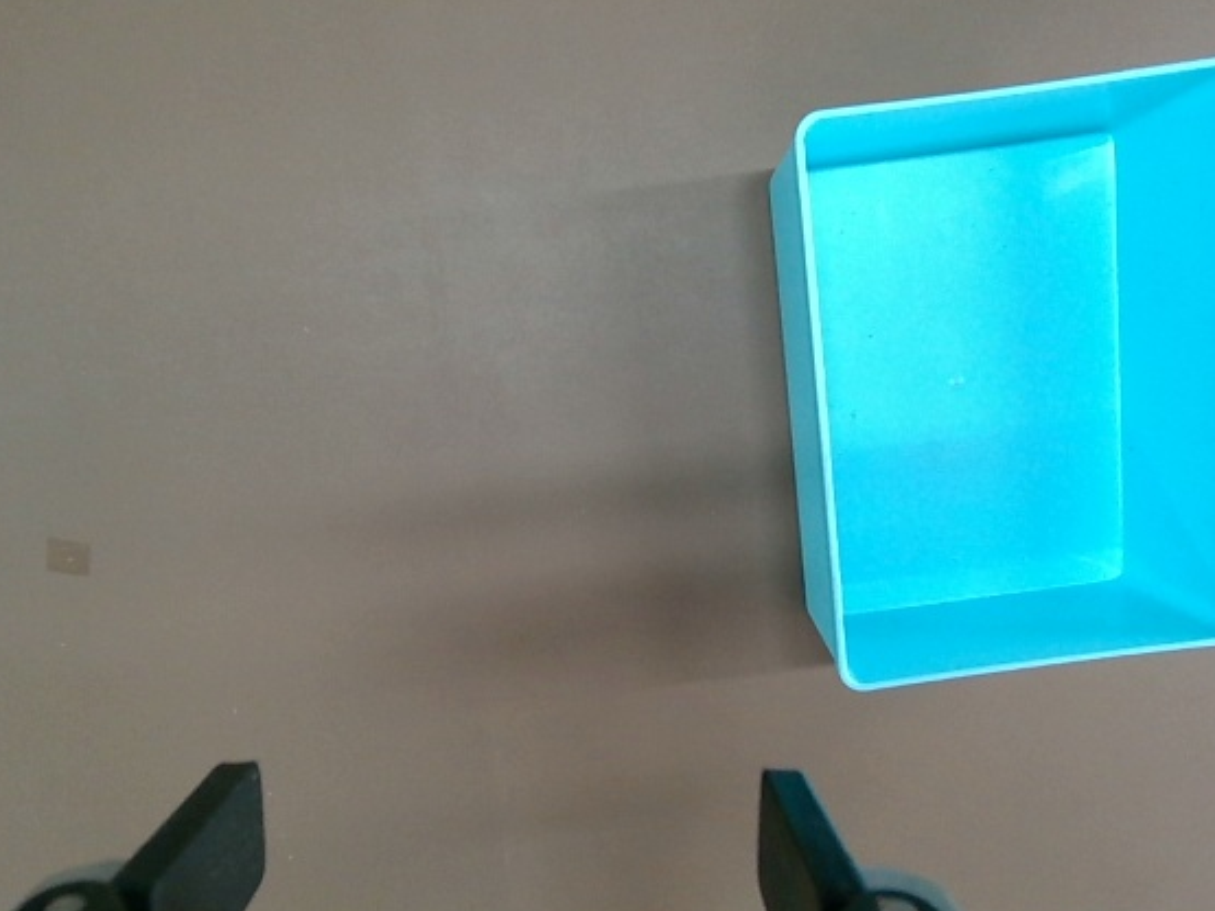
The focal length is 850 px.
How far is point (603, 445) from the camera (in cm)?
56.2
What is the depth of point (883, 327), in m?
0.56
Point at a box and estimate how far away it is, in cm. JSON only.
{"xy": [975, 371], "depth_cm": 56.2}
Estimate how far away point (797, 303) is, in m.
0.51
